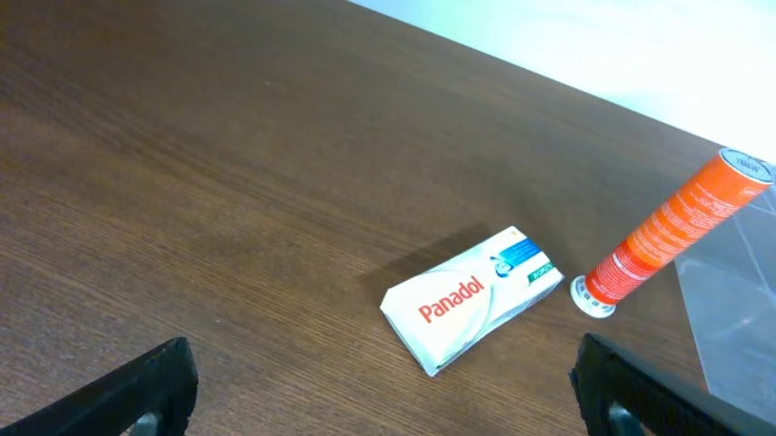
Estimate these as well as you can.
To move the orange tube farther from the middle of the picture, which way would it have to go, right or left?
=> Right
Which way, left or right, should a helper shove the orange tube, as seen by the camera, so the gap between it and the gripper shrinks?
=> Left
